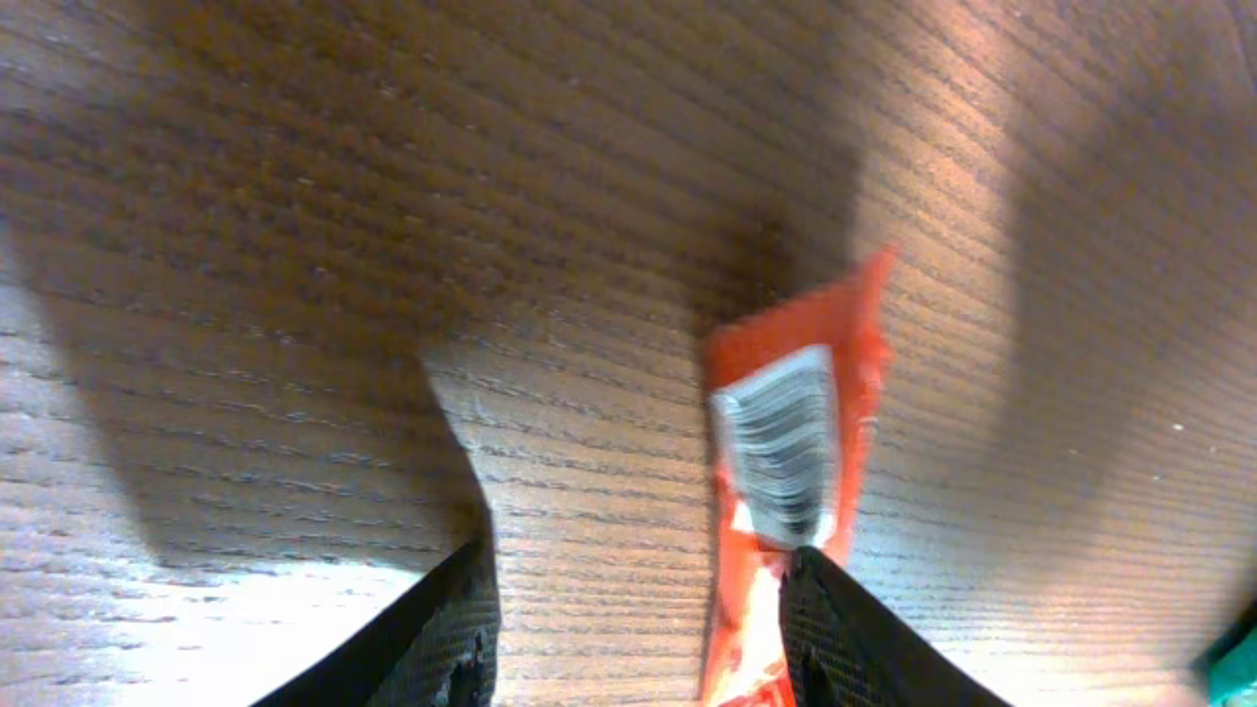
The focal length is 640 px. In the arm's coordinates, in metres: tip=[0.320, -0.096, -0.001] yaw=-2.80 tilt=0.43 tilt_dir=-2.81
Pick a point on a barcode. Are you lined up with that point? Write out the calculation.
Barcode: at (774, 409)
Going straight down, the gripper lands at: (597, 530)
Gap right in the picture ≈ 0.028 m
Gap up in the picture ≈ 0.019 m
Picture right, in the arm's axes = (cos(yaw), sin(yaw)) = (cos(-2.80), sin(-2.80)) = (-0.942, -0.335)
Picture up, in the arm's axes = (-sin(yaw), cos(yaw)) = (0.335, -0.942)
Move = gap right × picture right + gap up × picture up = 0.028 × (-0.942, -0.335) + 0.019 × (0.335, -0.942) = (-0.020, -0.027) m
Goal = tip + move = (0.320, -0.096) + (-0.020, -0.027) = (0.300, -0.123) m
Length of the move = √((-0.020)² + (-0.027)²) = 0.034 m
Lined up (within 0.02 m)? 0.034 ≥ 0.02, so no
